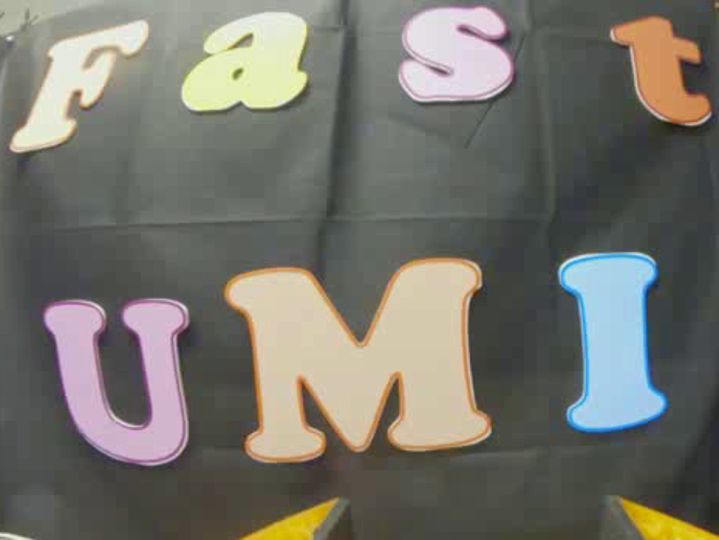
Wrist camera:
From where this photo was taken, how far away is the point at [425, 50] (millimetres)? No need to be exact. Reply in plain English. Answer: The point at [425, 50] appears at a camera distance of 795 millimetres.
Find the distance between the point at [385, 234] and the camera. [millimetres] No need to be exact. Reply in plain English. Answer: Along the camera's viewing axis, the point at [385, 234] is 738 millimetres out.
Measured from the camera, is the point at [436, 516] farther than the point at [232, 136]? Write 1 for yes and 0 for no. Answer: 0
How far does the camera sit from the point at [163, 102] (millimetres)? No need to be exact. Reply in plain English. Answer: The estimated depth of the point at [163, 102] from the camera is 805 millimetres.
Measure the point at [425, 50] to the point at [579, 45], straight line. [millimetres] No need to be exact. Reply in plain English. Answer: From the point at [425, 50] to the point at [579, 45] it is 283 millimetres.
